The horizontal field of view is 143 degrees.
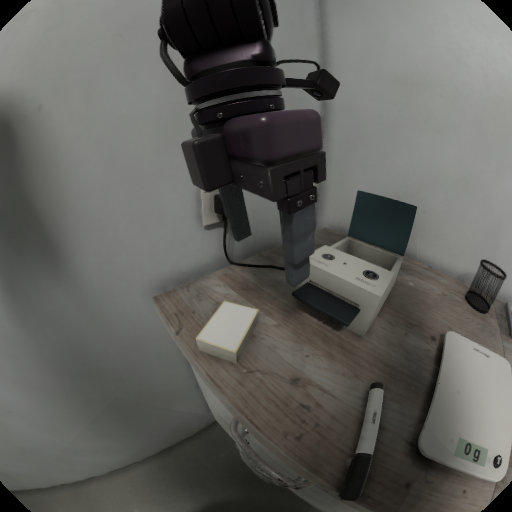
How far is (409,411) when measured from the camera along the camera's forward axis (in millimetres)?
138

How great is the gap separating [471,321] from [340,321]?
336 mm

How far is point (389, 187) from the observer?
472mm

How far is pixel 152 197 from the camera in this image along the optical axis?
31.0 cm

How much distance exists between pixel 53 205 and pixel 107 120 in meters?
0.152

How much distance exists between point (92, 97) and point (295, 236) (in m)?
0.352

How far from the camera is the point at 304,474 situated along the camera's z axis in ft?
0.362

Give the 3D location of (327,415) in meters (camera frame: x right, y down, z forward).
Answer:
(0.074, 0.165, 0.159)

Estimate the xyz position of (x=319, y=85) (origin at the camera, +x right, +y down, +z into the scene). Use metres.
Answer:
(0.053, -0.141, 0.123)

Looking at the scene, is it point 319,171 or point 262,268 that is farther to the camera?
point 262,268

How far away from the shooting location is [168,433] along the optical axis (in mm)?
562

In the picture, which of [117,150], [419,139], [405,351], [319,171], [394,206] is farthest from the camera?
[419,139]

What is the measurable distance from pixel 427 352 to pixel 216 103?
14.93 inches

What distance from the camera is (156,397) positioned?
46.3 cm

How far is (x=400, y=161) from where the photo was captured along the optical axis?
1.379 feet

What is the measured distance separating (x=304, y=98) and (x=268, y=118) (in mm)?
546

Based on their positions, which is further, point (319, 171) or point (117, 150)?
point (117, 150)

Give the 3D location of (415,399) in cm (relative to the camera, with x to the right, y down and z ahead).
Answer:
(19.1, 17.2, 14.9)

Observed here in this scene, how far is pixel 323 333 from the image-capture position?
10.50 inches

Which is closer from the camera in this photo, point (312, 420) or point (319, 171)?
point (319, 171)

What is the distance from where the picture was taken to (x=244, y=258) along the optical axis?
20.43 inches

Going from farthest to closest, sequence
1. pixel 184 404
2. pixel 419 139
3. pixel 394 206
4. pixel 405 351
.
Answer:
pixel 184 404
pixel 419 139
pixel 394 206
pixel 405 351

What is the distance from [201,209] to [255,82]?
31.3 cm
